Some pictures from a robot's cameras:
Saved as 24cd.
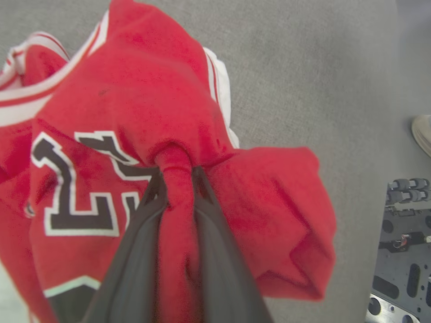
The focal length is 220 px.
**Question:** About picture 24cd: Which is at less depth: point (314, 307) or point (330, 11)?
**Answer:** point (314, 307)

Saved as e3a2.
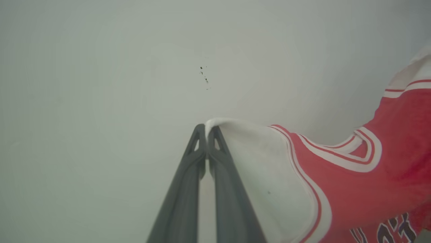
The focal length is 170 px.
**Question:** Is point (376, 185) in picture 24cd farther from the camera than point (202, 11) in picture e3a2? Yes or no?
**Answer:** no

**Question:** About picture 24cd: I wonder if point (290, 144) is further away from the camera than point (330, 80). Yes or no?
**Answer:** no

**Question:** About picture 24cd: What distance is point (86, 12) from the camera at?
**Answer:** about 0.154 m

